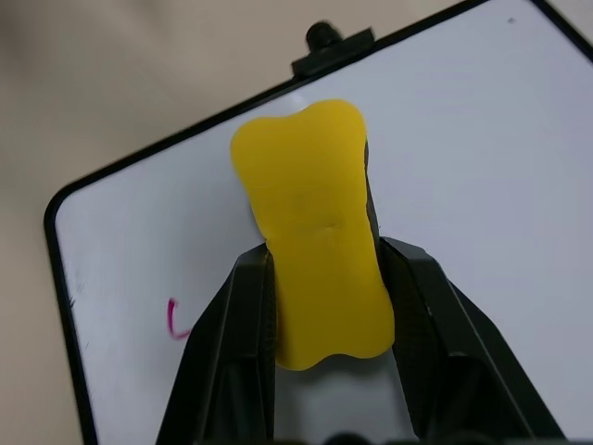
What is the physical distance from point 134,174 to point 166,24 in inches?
2.97

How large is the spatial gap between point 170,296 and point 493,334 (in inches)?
3.69

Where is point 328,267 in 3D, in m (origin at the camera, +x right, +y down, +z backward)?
(0.009, 0.011, -0.088)

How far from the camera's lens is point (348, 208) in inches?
3.53

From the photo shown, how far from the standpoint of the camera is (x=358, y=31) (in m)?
0.142

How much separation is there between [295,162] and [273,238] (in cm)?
2.0

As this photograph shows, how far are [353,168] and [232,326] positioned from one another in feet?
0.158

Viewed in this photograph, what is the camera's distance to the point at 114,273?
4.84 inches

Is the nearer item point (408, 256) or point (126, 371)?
point (408, 256)

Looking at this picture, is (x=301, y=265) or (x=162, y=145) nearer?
(x=301, y=265)

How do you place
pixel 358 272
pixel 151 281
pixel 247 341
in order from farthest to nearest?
pixel 151 281
pixel 358 272
pixel 247 341

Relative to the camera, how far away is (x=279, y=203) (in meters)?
0.092

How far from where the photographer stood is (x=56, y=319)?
0.121 meters

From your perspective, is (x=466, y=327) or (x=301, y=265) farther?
(x=301, y=265)

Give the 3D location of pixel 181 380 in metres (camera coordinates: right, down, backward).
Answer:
(-0.018, 0.026, -0.060)

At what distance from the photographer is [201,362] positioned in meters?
0.062

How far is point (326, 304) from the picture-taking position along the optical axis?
0.287ft

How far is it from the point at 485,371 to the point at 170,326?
91 mm

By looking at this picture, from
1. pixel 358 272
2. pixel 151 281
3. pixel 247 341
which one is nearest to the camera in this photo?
pixel 247 341

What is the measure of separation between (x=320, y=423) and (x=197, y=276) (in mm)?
58

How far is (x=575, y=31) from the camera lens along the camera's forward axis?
5.11 inches

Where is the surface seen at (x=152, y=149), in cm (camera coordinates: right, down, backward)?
(-5.2, -2.7, -13.6)

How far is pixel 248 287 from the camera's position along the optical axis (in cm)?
7.6
